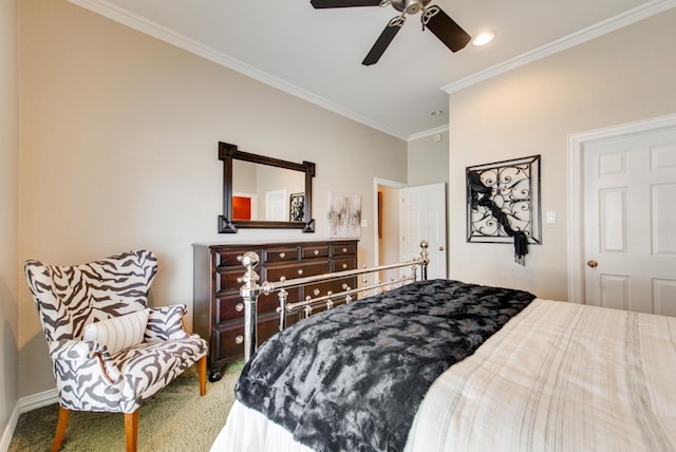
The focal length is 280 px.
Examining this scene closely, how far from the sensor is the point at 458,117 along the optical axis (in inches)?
131

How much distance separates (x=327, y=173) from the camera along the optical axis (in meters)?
3.79

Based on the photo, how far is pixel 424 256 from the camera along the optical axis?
2.47m

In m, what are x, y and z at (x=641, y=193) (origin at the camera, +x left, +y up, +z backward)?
(-2.52, 0.27, -2.30)

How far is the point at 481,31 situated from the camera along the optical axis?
2457 millimetres

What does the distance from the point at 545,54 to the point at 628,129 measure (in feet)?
3.42

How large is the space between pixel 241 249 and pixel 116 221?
3.15 ft

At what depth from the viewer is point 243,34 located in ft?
8.16

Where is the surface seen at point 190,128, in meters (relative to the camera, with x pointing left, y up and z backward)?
(1.37, 0.91, -2.57)

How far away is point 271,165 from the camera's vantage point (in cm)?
316

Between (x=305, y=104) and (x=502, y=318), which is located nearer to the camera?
(x=502, y=318)

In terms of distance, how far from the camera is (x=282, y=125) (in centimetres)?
330

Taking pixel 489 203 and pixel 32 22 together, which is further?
pixel 489 203

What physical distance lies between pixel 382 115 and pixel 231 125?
2306 millimetres

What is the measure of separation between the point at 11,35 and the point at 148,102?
2.53 feet

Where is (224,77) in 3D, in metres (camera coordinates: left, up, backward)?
(1.15, 1.51, -2.82)

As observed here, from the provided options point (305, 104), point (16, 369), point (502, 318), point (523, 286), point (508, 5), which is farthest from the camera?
point (305, 104)

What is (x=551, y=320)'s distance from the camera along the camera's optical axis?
1374 millimetres

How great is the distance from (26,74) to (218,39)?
1.39m

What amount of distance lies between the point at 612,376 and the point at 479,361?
373 millimetres

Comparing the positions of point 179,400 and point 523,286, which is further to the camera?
point 523,286

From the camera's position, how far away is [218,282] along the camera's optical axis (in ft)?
7.36

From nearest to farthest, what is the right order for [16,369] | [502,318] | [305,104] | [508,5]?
1. [502,318]
2. [16,369]
3. [508,5]
4. [305,104]
